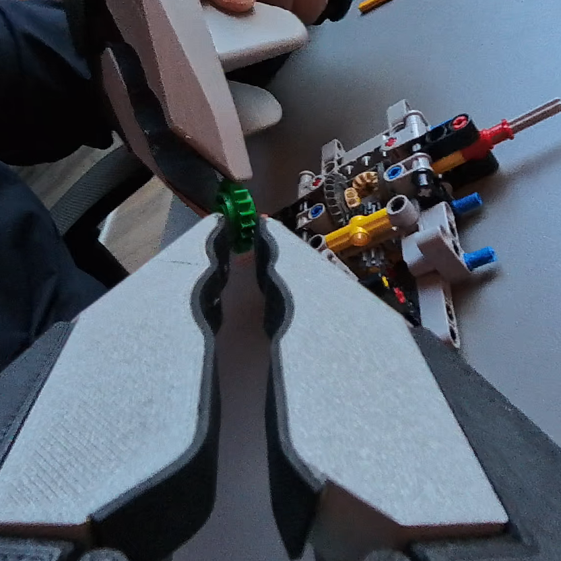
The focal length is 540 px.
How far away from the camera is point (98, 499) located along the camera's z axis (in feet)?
0.215

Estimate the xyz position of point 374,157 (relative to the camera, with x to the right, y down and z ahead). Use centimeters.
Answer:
(3.5, -4.9, 21.5)

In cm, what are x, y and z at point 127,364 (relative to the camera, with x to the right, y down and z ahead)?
(-2.5, 1.3, 8.5)

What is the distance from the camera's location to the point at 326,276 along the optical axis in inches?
4.33

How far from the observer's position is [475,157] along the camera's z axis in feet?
0.604

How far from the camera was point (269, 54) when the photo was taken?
0.173 meters

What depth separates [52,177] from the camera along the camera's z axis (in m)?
2.289

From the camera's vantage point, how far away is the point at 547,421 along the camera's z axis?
142 mm

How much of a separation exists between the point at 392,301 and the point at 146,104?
0.362 feet

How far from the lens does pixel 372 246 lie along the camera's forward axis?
0.617ft

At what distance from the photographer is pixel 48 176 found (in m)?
2.302

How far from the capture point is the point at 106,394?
8.0 cm

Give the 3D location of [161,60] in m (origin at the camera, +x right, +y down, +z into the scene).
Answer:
(-0.035, -0.063, 0.152)
